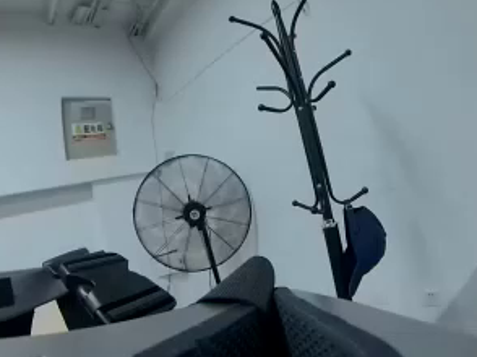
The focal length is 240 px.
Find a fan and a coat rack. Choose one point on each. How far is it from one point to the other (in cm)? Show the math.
Fan: pixel (192, 206), depth ≈ 165.5 cm
Coat rack: pixel (283, 46), depth ≈ 79.2 cm
Offset in the image plane ≈ 90.7 cm
Depth offset = 165.5 - 79.2 = 86.3 cm
Straight-line distance = √(offset in the image plane² + depth offset²) = √(90.7² + 86.3²) = 125.2 cm
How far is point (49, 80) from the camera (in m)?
1.728
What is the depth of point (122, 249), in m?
2.023
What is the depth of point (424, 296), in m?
1.096
